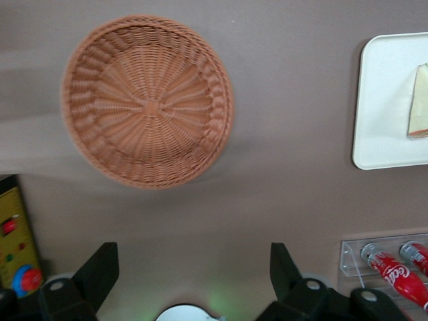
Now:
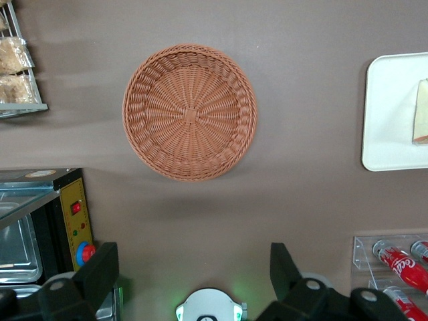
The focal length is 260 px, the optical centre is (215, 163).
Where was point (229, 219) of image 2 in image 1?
[203, 227]
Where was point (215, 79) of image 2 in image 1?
[180, 62]
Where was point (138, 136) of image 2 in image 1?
[86, 135]
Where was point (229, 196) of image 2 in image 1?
[202, 203]
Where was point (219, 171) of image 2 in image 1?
[189, 176]
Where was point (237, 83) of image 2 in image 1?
[208, 68]
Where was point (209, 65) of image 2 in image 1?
[173, 44]
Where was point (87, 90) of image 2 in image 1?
[15, 75]
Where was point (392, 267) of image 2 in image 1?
[384, 276]
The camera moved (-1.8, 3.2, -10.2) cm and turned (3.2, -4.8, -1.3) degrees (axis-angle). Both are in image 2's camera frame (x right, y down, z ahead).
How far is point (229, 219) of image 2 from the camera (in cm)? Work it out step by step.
In image 1: (203, 227)
Lens distortion: small
Without the rotation = (203, 227) rotated by (-3.2, 4.8, 1.3) degrees = (223, 243)
Disparity in y = 243 - 219 = 24 px
Pixels from centre = 243 - 163 = 80 px
Depth = (focal length * move down - pixels from centre * move ahead) / disparity = (260 * 3.2 - 80 * (-10.2)) / 24 = (832 - (-816)) / 24 = 1648 / 24 = 68.7 cm
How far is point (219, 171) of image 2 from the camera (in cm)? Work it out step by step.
In image 1: (189, 176)
Lens distortion: small
Without the rotation = (189, 176) rotated by (-3.2, 4.8, 1.3) degrees = (210, 190)
Disparity in y = 190 - 171 = 19 px
Pixels from centre = 190 - 163 = 27 px
Depth = (focal length * move down - pixels from centre * move ahead) / disparity = (260 * 3.2 - 27 * (-10.2)) / 19 = (832 - (-275.4)) / 19 = 1107.4 / 19 = 58.3 cm
